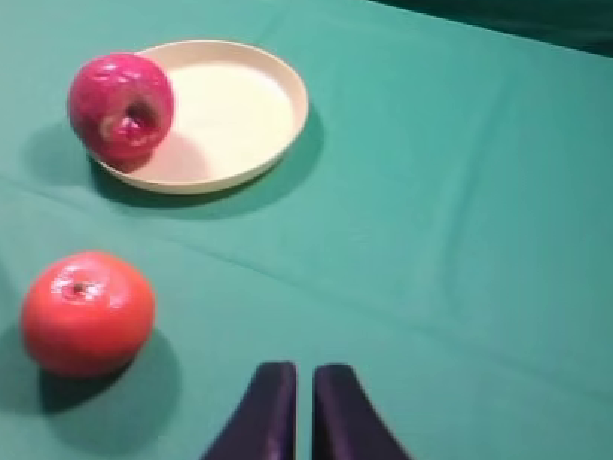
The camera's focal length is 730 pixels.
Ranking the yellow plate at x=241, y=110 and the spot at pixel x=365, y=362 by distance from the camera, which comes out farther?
Looks like the yellow plate at x=241, y=110.
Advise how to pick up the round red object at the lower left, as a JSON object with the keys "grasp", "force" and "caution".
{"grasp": "Open the gripper wide, centre it over the object and close on opposite sides around its middle.", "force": "gentle but firm", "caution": "It is rounded and may roll or slip, so check the hold before lifting."}
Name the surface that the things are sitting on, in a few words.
A green cloth with creases
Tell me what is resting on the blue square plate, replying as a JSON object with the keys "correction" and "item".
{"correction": "The plate is round and cream-coloured, not blue and square.", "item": "a shiny pinkish-red, fruit-like object at its left edge"}
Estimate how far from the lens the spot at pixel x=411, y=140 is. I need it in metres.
Depth: 0.60 m.
